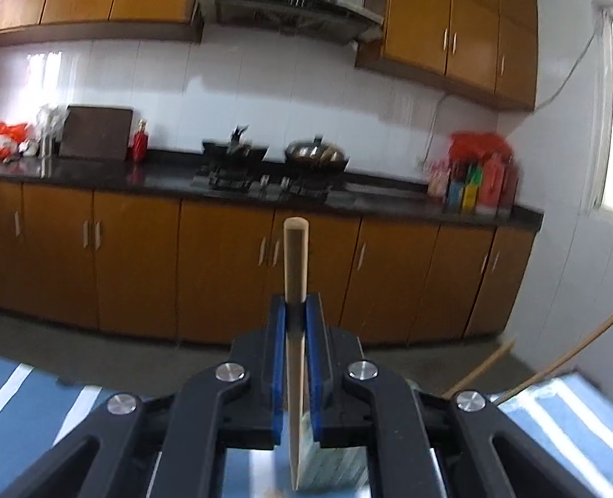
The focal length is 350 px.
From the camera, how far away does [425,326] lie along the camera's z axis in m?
1.806

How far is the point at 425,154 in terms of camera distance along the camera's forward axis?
81.94 inches

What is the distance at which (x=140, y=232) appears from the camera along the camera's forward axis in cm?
132.5

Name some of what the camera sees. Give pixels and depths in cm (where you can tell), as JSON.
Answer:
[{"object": "grey-green block-shaped holder", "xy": [342, 468], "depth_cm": 35.1}, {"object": "wooden chopstick", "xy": [297, 257]}, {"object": "blue striped cloth", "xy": [12, 416]}]

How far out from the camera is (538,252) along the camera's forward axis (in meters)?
1.765

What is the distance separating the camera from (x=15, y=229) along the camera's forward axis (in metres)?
1.183

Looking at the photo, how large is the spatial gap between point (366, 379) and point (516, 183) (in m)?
2.296

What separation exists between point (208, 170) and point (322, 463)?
1.604 m

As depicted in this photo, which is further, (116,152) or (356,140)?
(356,140)

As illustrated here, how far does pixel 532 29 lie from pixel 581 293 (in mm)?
1653

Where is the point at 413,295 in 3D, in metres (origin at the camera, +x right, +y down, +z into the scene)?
(0.543, 0.240, 1.710)

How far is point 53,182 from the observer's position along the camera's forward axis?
3.838 ft

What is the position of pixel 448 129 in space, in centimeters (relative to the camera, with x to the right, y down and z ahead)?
(93.9, -76.6, 206.3)

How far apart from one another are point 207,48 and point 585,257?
7.725ft

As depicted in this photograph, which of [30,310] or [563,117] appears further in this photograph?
[563,117]

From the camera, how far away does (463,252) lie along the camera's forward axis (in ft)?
5.546

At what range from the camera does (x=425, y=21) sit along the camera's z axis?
4.770ft

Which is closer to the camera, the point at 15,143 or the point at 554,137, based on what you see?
the point at 15,143
